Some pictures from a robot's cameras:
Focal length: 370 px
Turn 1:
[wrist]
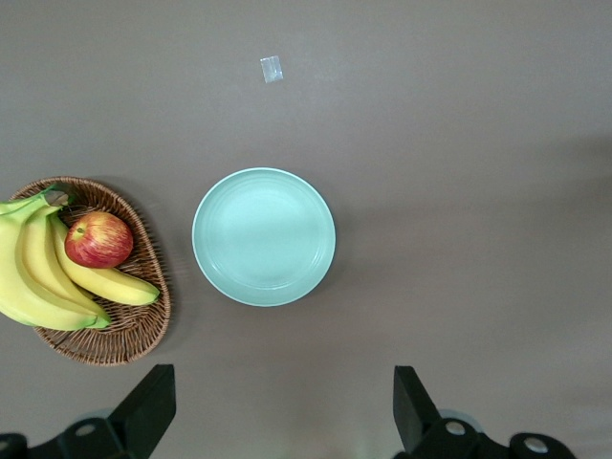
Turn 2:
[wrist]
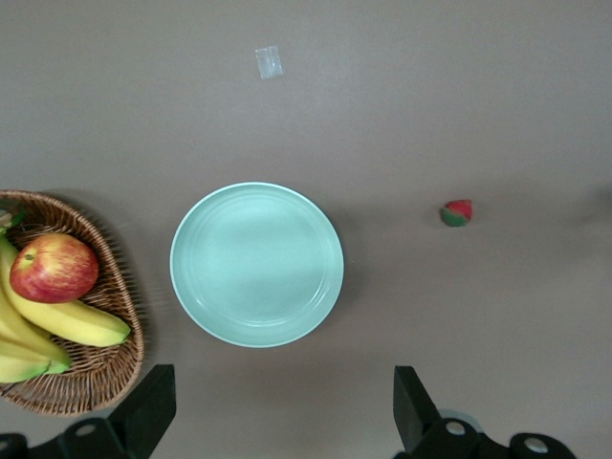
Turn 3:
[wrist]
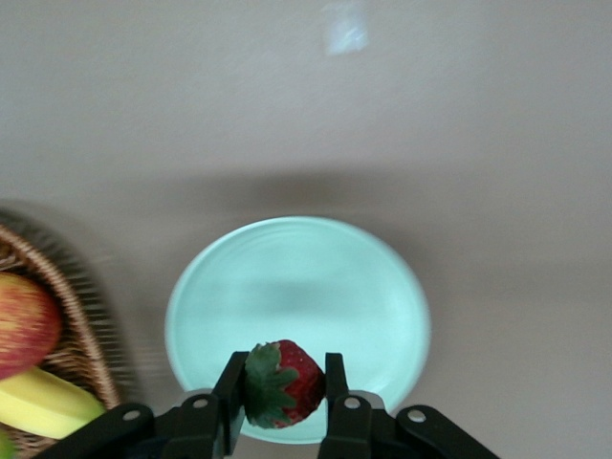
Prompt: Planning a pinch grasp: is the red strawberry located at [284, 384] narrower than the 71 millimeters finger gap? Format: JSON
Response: {"estimate": true}

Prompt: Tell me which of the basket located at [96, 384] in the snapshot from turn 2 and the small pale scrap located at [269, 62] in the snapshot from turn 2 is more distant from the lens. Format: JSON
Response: {"estimate": "basket"}

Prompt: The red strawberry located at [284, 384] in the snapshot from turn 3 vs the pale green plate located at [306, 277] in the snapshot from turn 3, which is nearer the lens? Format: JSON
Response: {"estimate": "red strawberry"}

